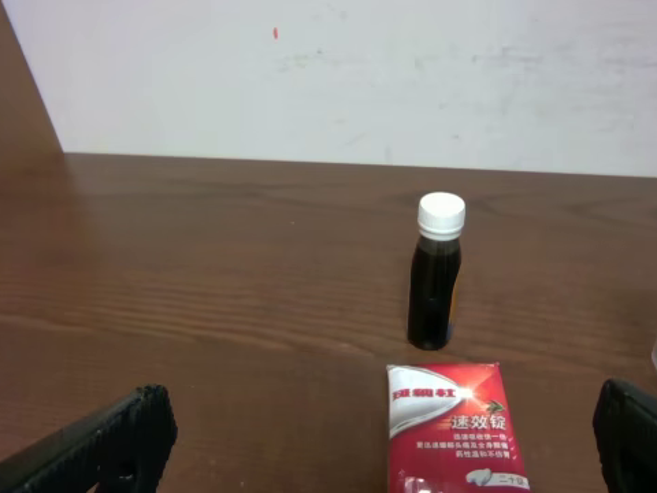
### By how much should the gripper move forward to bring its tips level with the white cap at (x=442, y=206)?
19.3 centimeters.

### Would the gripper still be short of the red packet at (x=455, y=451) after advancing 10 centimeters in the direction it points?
No.

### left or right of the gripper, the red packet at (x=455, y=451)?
Right.

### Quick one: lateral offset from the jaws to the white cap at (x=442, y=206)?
Right 4.3 centimeters.

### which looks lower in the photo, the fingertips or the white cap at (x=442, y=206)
The fingertips.

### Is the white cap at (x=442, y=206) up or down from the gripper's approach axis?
Down.

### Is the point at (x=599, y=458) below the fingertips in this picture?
Yes.

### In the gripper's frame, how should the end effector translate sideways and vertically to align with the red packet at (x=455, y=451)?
Right 4.1 centimeters; down 11.9 centimeters.

